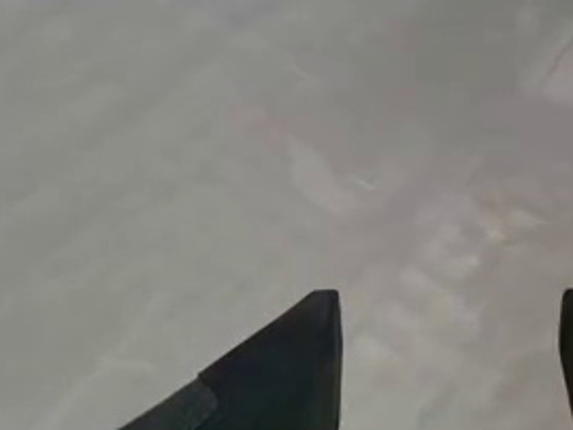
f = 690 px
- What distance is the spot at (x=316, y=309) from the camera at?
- I'd estimate 9.9 centimeters.
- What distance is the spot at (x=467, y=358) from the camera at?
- I'd estimate 16.9 centimeters.
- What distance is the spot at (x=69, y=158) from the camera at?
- I'd estimate 20.9 centimeters.
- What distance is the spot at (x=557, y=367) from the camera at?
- I'd estimate 16.6 centimeters.
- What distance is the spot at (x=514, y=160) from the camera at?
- I'd estimate 20.0 centimeters.
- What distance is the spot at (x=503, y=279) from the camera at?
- I'd estimate 18.0 centimeters.
